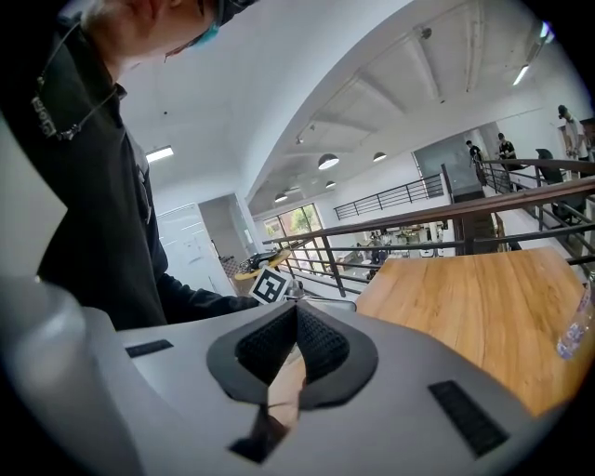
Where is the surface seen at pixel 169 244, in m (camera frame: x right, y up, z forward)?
(-2.575, -0.189, 2.268)

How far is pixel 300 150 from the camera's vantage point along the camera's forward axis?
15.454 ft

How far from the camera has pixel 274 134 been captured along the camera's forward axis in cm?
144.0

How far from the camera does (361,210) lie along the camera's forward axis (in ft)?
23.25

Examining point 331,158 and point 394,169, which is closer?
point 331,158

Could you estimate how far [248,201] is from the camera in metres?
3.45

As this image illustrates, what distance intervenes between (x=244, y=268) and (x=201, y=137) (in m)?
2.79

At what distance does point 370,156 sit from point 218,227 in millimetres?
7162

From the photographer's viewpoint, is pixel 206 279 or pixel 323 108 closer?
pixel 206 279

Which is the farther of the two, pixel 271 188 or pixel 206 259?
pixel 271 188

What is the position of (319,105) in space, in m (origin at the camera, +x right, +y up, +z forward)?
(0.201, 1.204, 1.024)

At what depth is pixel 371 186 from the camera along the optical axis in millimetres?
6267

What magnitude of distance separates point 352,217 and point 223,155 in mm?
6878

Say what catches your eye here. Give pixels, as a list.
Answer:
- clear bottle [575, 324]

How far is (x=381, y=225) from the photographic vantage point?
947 millimetres

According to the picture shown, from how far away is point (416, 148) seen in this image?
411.8 centimetres

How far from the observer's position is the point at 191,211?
2.55 m

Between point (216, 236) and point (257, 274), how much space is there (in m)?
3.68
